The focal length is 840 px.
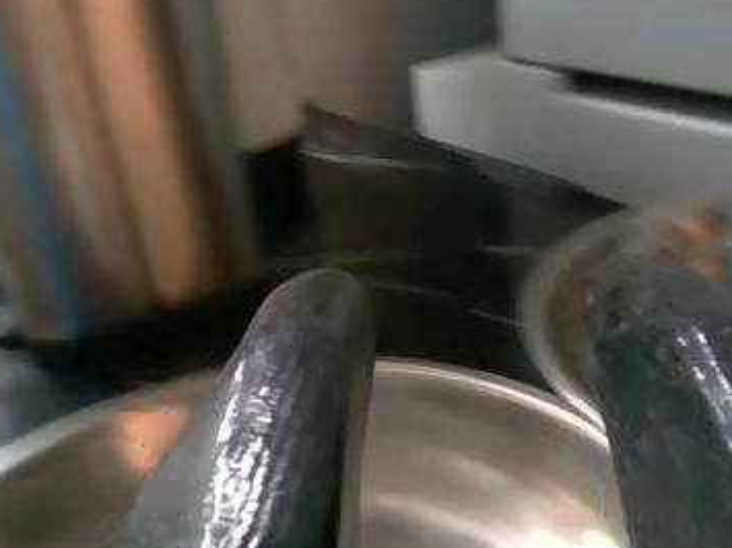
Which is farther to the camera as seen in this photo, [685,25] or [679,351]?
[685,25]

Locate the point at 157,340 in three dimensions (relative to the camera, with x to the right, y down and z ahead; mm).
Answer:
(-82, 26, 320)

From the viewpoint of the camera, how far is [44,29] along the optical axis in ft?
0.935

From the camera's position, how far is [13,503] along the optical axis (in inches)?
8.21

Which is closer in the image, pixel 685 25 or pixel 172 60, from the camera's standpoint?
pixel 172 60

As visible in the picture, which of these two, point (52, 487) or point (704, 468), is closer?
point (704, 468)

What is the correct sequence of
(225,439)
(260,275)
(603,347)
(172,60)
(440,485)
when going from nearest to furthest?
(225,439), (603,347), (440,485), (172,60), (260,275)

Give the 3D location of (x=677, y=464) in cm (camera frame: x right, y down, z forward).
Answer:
(2.6, 1.6, 7.0)

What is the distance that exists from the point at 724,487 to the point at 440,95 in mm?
498

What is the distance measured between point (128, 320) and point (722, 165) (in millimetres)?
280

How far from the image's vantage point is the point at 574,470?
7.38 inches

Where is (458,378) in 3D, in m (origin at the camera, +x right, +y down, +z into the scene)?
(0.022, 0.025, 0.202)

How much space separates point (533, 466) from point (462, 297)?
144 millimetres

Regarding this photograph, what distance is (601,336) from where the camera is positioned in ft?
0.282

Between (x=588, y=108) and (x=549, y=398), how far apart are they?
28.8cm

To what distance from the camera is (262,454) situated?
0.062m

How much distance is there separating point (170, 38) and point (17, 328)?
0.134 metres

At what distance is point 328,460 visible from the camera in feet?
0.206

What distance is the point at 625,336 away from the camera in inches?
3.21

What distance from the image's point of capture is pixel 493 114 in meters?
0.506

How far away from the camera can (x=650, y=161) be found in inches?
16.56

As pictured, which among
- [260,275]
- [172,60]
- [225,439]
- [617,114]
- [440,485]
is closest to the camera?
[225,439]

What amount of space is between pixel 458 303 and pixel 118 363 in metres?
0.134
